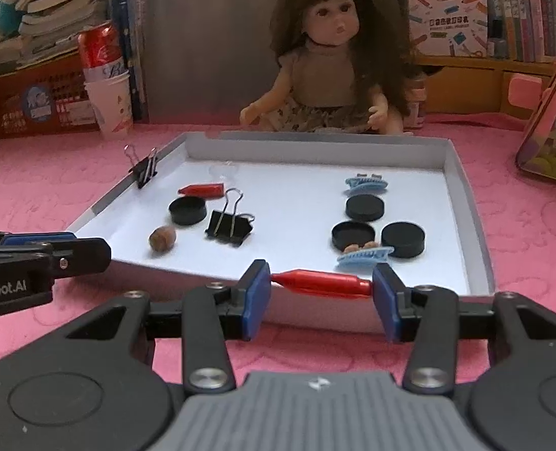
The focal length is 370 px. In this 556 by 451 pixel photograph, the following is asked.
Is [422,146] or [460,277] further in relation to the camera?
[422,146]

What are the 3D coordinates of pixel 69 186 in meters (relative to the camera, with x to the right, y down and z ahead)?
(-0.261, -0.040, 0.420)

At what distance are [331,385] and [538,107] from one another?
410 millimetres

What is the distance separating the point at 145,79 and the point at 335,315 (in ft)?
1.67

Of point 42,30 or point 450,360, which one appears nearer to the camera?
point 450,360

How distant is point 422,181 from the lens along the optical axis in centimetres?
34.7

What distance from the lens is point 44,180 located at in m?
0.45

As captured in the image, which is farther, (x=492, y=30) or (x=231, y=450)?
(x=492, y=30)

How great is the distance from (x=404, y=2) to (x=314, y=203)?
33.3 cm

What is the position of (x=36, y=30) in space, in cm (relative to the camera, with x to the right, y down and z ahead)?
(-45.5, -33.1, 51.7)

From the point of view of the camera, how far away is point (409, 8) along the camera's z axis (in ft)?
1.41

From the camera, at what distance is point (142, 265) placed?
22.8 centimetres

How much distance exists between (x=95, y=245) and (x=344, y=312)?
0.14 meters

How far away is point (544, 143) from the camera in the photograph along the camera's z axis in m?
0.31

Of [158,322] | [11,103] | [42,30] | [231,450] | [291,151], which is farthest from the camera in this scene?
[11,103]

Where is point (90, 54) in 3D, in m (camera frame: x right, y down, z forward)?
(-0.284, -0.239, 0.467)

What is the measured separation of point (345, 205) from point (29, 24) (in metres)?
0.66

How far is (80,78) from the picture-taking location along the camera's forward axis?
1.849ft

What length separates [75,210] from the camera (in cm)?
36.7

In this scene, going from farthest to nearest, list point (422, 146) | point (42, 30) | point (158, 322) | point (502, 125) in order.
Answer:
point (42, 30), point (502, 125), point (422, 146), point (158, 322)

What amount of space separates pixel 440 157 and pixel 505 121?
189 mm

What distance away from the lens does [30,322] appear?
234mm

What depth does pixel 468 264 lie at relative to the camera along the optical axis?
238 mm
